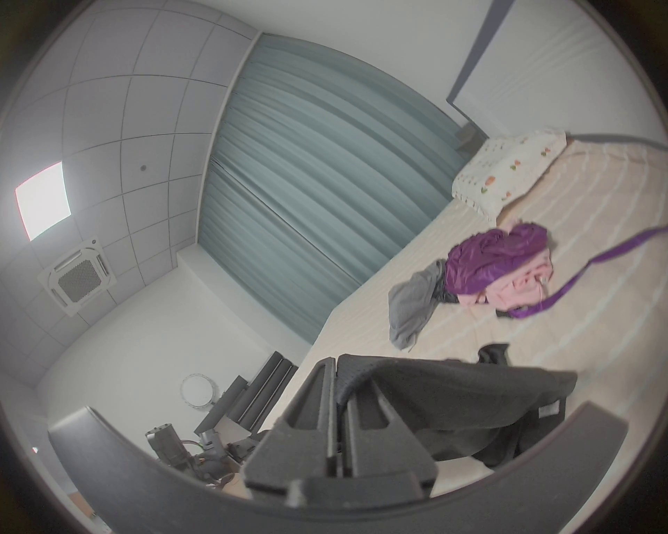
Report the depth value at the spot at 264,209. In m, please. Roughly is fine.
2.0

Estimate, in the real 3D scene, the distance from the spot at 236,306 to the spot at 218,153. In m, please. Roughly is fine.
2.2

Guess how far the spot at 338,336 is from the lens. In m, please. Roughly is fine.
1.1

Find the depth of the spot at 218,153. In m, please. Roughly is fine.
1.8

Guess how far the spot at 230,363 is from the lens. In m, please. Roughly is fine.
2.4

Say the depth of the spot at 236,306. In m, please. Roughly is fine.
2.6

